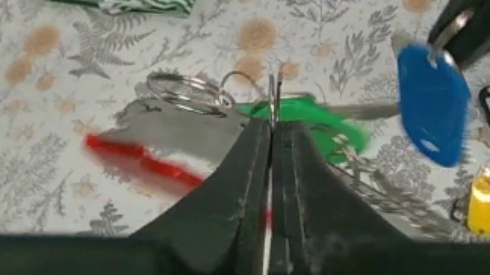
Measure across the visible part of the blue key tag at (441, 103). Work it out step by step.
Actual span ≈ 1.9 cm
Edges: (399, 107), (469, 102)
Apparent span = √((469 − 399)² + (107 − 102)²) = 70 px
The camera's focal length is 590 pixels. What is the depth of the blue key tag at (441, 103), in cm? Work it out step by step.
Distance = focal length × actual span ÷ apparent span = 590 × 1.9 ÷ 70 = 16.0 cm
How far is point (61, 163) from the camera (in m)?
0.540
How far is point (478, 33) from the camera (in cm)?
13.8
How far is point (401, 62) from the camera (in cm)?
15.0
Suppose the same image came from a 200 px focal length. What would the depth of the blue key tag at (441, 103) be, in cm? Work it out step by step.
Distance = focal length × actual span ÷ apparent span = 200 × 1.9 ÷ 70 = 5.4 cm
